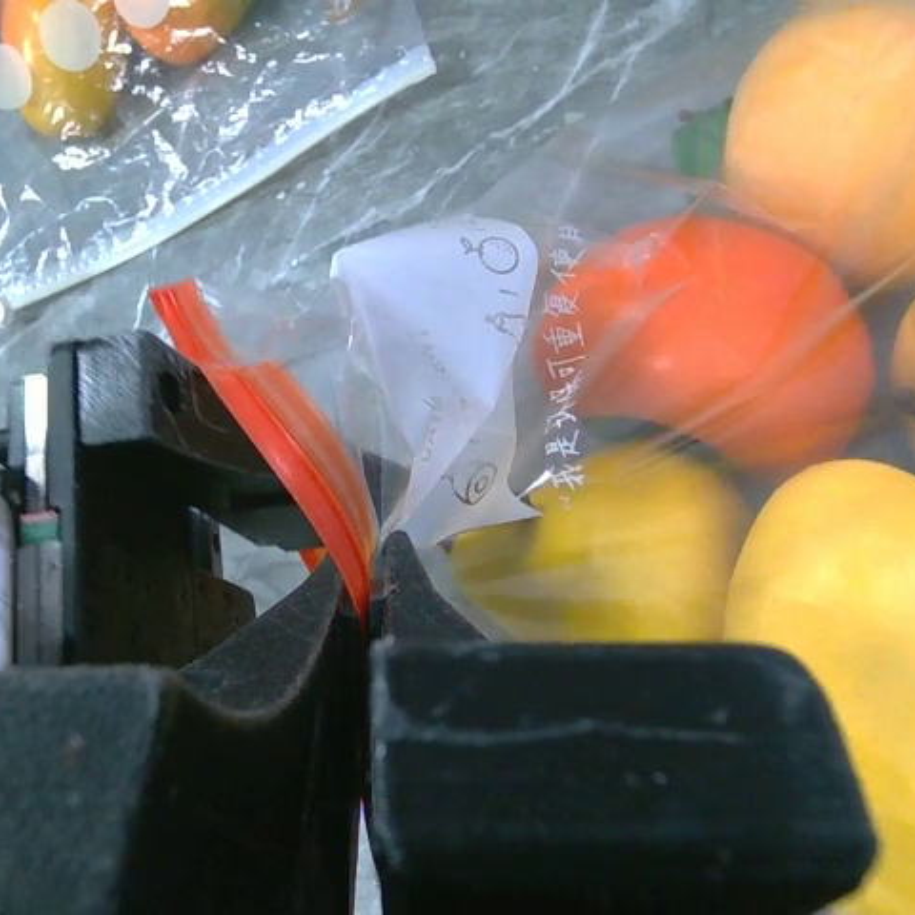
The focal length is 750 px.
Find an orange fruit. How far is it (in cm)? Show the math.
Location: (698, 325)
Edge pixels: (686, 432), (736, 221)
Apparent size = √((736 − 686)² + (432 − 221)²) = 217 px
Actual size ≈ 5.5 cm
Distance = focal length × actual size / apparent size = 750 × 5.5 / 217 = 19.0 cm
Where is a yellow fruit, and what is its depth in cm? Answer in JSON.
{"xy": [868, 572], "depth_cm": 13.9}
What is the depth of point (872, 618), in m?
0.14
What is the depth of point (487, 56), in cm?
30.4
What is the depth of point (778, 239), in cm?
18.1
